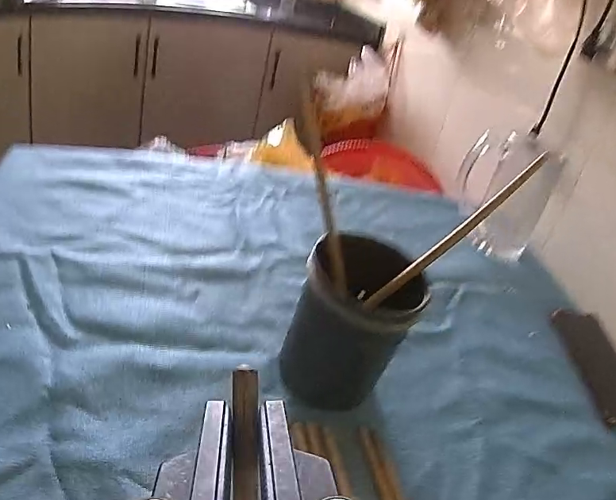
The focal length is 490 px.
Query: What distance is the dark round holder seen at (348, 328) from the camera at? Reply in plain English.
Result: The camera is 29.1 centimeters from the dark round holder seen at (348, 328).
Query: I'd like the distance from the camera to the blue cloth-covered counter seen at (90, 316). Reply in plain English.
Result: Depth: 34.6 centimeters.
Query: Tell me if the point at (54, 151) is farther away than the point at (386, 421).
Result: Yep
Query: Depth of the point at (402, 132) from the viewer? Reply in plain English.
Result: Depth: 130.3 centimeters.
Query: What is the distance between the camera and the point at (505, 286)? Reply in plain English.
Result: Its depth is about 54.8 centimeters.
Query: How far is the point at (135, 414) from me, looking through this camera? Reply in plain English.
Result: 28.9 centimeters or so.
